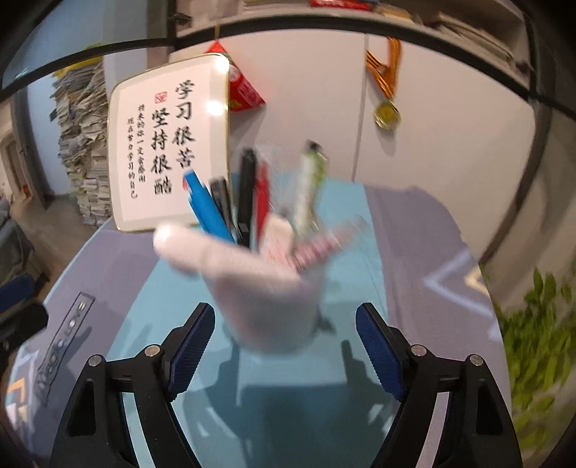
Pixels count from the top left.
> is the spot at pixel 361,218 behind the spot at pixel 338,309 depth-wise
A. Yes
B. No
A
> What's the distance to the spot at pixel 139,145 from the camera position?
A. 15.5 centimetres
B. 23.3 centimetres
B
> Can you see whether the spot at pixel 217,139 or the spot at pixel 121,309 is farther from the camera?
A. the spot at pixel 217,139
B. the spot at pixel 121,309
A
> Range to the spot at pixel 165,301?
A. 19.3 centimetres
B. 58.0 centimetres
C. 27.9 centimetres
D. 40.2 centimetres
A
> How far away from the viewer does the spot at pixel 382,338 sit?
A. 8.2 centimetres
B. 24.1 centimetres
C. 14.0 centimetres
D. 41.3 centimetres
A
